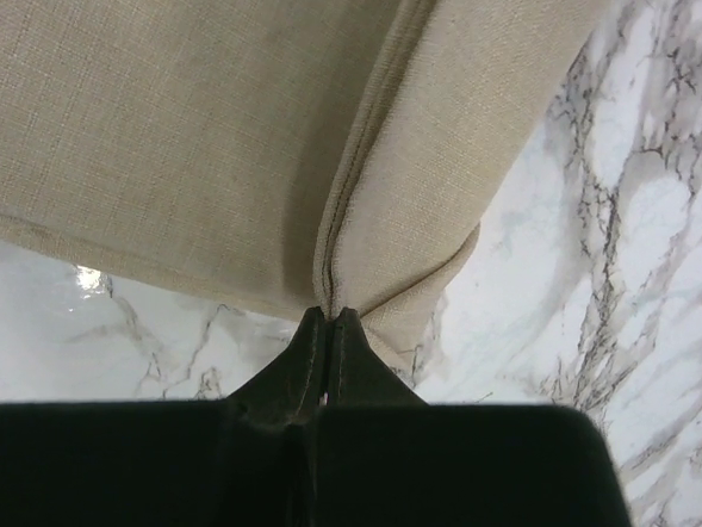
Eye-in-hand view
Input: How far does the spot at (572, 270) sit from the spot at (526, 352)? Measure in centimetres.
Output: The distance from the spot at (526, 352) to the spot at (572, 270) is 5.1 cm.
Input: Could you estimate how far the spot at (66, 60) is from the camera? Measure in centimetres.
Output: The camera sees the spot at (66, 60) at a depth of 13.3 cm.
Input: What is the distance between the camera and the spot at (393, 261)? Measure in centimetres.
Output: In this image, the depth of the spot at (393, 261) is roughly 17.0 cm.
